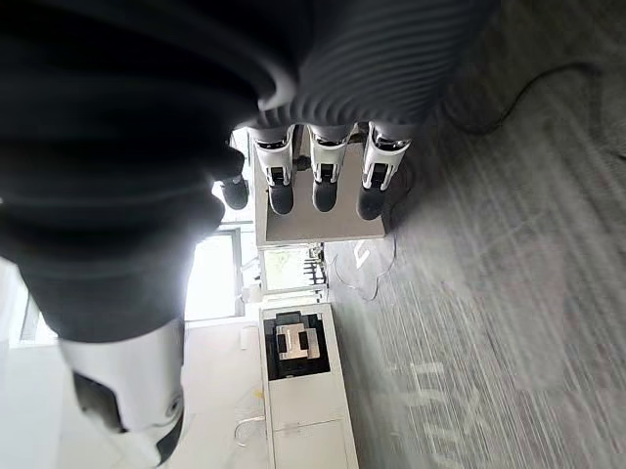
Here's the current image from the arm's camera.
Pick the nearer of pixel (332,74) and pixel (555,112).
Pixel (332,74).
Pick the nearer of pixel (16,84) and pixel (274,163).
Pixel (16,84).
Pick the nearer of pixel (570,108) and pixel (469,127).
Pixel (570,108).
